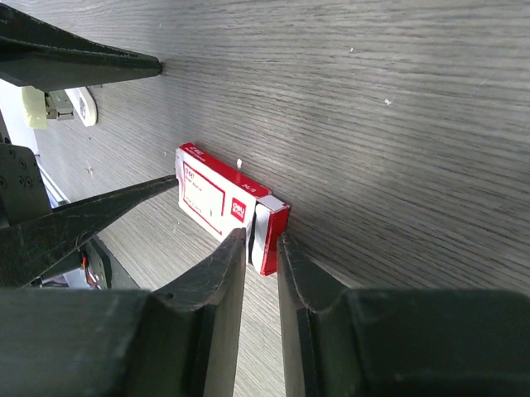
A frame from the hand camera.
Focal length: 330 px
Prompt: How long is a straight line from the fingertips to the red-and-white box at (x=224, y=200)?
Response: 2.7 cm

